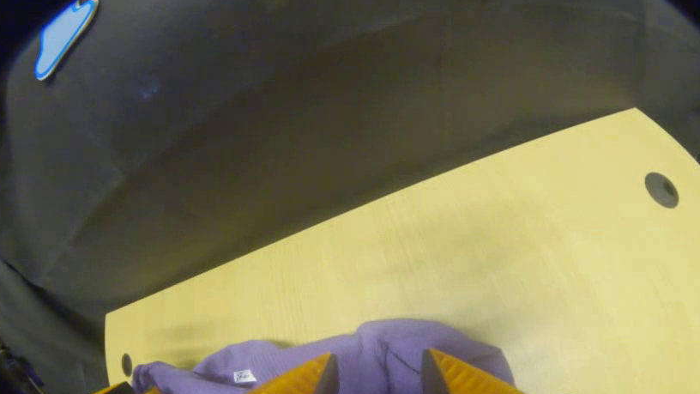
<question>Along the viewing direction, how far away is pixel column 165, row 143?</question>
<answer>The z-distance from the camera to pixel column 165, row 143 is 21.2 centimeters.</answer>
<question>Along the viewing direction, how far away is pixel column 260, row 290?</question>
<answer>The z-distance from the camera to pixel column 260, row 290 is 30.2 centimeters.</answer>
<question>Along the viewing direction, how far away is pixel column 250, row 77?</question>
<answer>The z-distance from the camera to pixel column 250, row 77 is 18.8 centimeters.</answer>
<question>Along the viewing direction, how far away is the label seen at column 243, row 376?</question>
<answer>The z-distance from the camera to the label seen at column 243, row 376 is 21.2 centimeters.</answer>
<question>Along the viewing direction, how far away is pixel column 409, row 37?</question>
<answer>The z-distance from the camera to pixel column 409, row 37 is 18.0 centimeters.</answer>
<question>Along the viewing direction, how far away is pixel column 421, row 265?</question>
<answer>The z-distance from the camera to pixel column 421, row 265 is 24.4 centimeters.</answer>
